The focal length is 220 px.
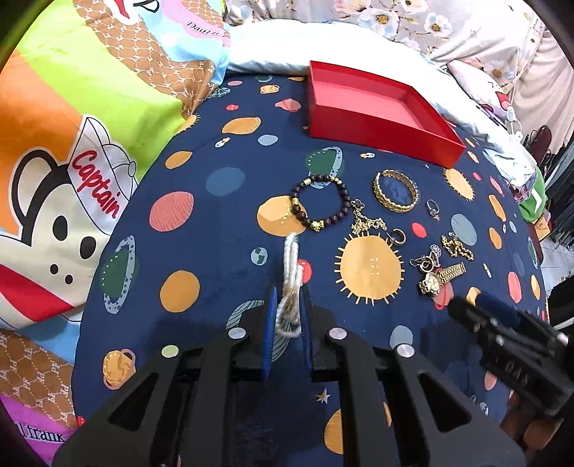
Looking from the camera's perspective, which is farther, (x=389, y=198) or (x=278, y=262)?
(x=389, y=198)

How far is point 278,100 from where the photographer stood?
0.320 metres

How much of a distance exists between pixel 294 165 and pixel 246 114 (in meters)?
0.137

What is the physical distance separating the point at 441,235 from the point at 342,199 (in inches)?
4.98

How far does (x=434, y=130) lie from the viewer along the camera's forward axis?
0.307m

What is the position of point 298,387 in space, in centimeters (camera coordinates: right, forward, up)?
(0.8, 12.8, -10.8)

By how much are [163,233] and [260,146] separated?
0.491ft

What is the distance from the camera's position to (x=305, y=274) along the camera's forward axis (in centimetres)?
17.3

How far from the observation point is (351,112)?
0.744 feet

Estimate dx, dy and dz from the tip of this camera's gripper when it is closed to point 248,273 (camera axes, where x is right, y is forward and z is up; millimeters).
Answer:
(-30, 38, 3)

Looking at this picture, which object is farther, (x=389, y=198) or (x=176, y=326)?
(x=389, y=198)

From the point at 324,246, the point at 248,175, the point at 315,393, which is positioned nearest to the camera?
the point at 315,393

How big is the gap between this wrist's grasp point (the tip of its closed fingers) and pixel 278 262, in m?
0.048

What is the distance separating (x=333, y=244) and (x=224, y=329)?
4.51 inches

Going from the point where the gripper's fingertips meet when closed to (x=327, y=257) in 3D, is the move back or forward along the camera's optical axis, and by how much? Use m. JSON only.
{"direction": "forward", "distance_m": 0.052}

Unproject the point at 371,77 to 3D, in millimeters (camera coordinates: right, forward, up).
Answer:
(181, 362, 334)

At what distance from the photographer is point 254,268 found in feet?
0.562

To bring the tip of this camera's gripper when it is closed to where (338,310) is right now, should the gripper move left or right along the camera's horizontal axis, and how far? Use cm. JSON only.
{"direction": "right", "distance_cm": 4.0}

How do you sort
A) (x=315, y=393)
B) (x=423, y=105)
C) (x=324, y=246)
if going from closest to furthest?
(x=315, y=393) → (x=324, y=246) → (x=423, y=105)

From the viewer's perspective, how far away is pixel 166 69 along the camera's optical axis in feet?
0.848

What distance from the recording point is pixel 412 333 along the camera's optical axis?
0.152m

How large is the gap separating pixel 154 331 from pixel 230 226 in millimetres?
111

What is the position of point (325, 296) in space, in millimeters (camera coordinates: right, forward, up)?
(30, 165, -49)

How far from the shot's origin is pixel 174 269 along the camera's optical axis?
16.2 centimetres

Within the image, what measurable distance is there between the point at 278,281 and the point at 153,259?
10.9 cm

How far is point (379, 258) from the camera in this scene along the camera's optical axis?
0.609 ft

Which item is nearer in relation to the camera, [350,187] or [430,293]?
[430,293]
